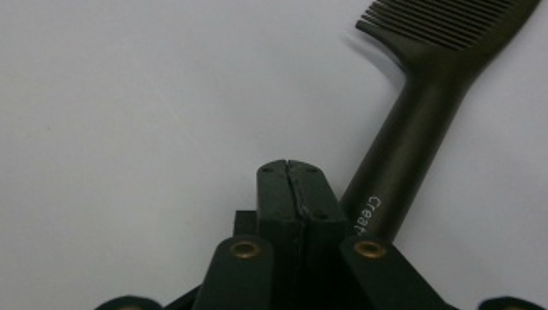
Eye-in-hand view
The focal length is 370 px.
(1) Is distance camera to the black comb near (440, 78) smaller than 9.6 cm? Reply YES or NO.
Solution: NO
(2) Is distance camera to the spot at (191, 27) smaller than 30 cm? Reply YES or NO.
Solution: YES
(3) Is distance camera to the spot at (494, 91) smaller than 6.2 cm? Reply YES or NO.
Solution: NO
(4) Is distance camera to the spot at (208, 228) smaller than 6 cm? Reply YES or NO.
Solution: NO
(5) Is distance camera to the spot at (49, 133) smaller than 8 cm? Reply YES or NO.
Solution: NO
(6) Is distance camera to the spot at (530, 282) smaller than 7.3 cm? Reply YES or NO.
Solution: NO
